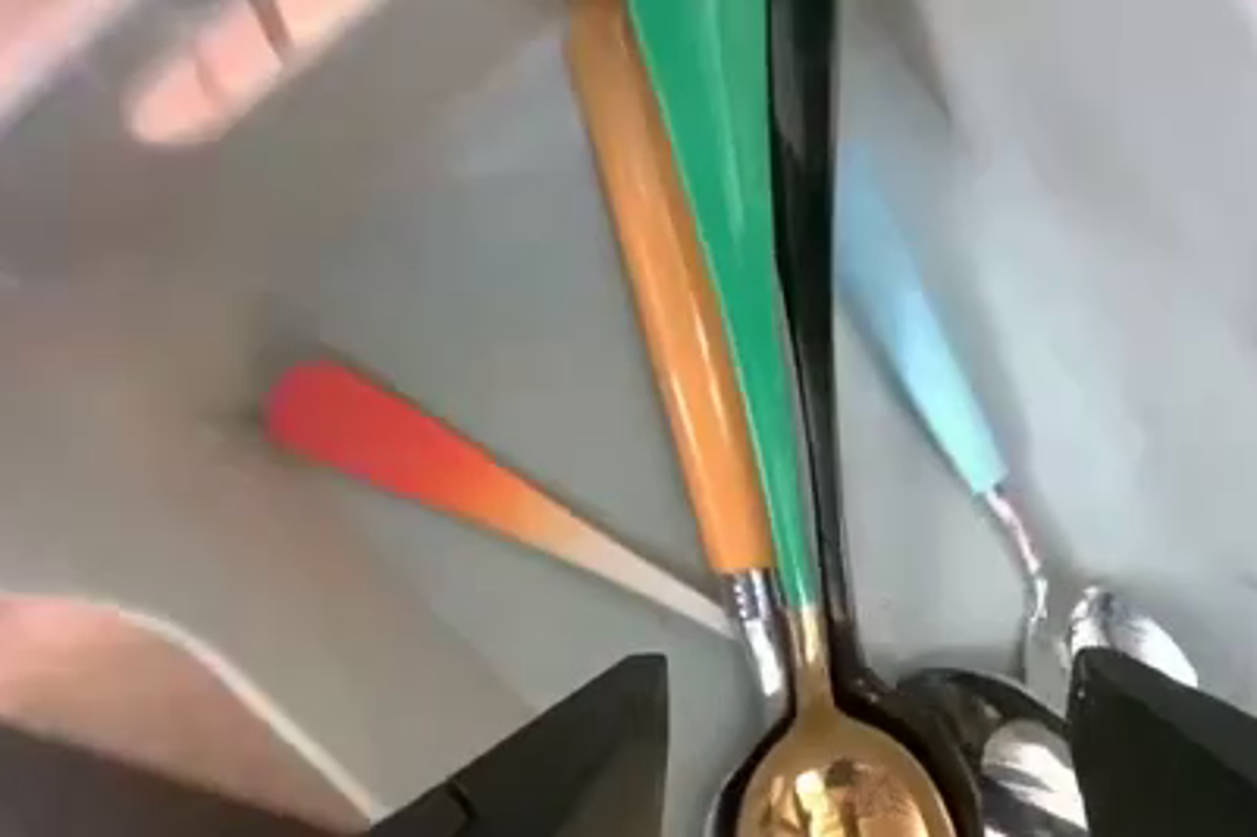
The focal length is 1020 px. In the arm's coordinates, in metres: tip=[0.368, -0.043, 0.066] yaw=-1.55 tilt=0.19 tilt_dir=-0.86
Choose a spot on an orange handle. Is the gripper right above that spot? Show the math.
Orange handle: at (662, 315)
Spot straight below the gripper: (783, 536)
Offset right in the image ~ -0.019 m
Offset up in the image ~ 0.037 m
Image right, in the arm's axes = (cos(yaw), sin(yaw)) = (cos(-1.55), sin(-1.55)) = (0.021, -1.000)
Image up, in the arm's axes = (-sin(yaw), cos(yaw)) = (1.000, 0.021)
Move = offset right * image right + offset up * image up = -0.019 * (0.021, -1.000) + 0.037 * (1.000, 0.021) = (0.037, 0.020) m
New position = tip + move = (0.368, -0.043) + (0.037, 0.020) = (0.405, -0.023) m
Length of the move = sqrt(0.037**2 + 0.020**2) = 0.042 m
Lined up (within 0.02 m)? 0.042 >= 0.02, so no
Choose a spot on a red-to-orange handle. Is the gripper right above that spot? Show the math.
Red-to-orange handle: at (412, 456)
Spot straight below the gripper: (783, 536)
Offset right in the image ~ -0.062 m
Offset up in the image ~ 0.014 m
Image right, in the arm's axes = (cos(yaw), sin(yaw)) = (cos(-1.55), sin(-1.55)) = (0.021, -1.000)
Image up, in the arm's axes = (-sin(yaw), cos(yaw)) = (1.000, 0.021)
Move = offset right * image right + offset up * image up = -0.062 * (0.021, -1.000) + 0.014 * (1.000, 0.021) = (0.013, 0.062) m
New position = tip + move = (0.368, -0.043) + (0.013, 0.062) = (0.381, 0.019) m
Length of the move = sqrt(0.013**2 + 0.062**2) = 0.063 m
Lined up (within 0.02 m)? 0.063 >= 0.02, so no
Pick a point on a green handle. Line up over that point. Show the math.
Green handle: at (706, 130)
Spot straight below the gripper: (783, 536)
Offset right in the image ~ -0.012 m
Offset up in the image ~ 0.065 m
Image right, in the arm's axes = (cos(yaw), sin(yaw)) = (cos(-1.55), sin(-1.55)) = (0.021, -1.000)
Image up, in the arm's axes = (-sin(yaw), cos(yaw)) = (1.000, 0.021)
Move = offset right * image right + offset up * image up = -0.012 * (0.021, -1.000) + 0.065 * (1.000, 0.021) = (0.065, 0.013) m
New position = tip + move = (0.368, -0.043) + (0.065, 0.013) = (0.433, -0.030) m
Length of the move = sqrt(0.065**2 + 0.013**2) = 0.066 m
Lined up to begin with (within 0.02 m)? 0.066 >= 0.02, so no
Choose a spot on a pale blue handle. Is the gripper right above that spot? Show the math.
Pale blue handle: at (904, 365)
Spot straight below the gripper: (783, 536)
Offset right in the image ~ 0.024 m
Offset up in the image ~ 0.029 m
Image right, in the arm's axes = (cos(yaw), sin(yaw)) = (cos(-1.55), sin(-1.55)) = (0.021, -1.000)
Image up, in the arm's axes = (-sin(yaw), cos(yaw)) = (1.000, 0.021)
Move = offset right * image right + offset up * image up = 0.024 * (0.021, -1.000) + 0.029 * (1.000, 0.021) = (0.030, -0.023) m
New position = tip + move = (0.368, -0.043) + (0.030, -0.023) = (0.398, -0.066) m
Length of the move = sqrt(0.030**2 + (-0.023)**2) = 0.038 m
Lined up (within 0.02 m)? 0.038 >= 0.02, so no
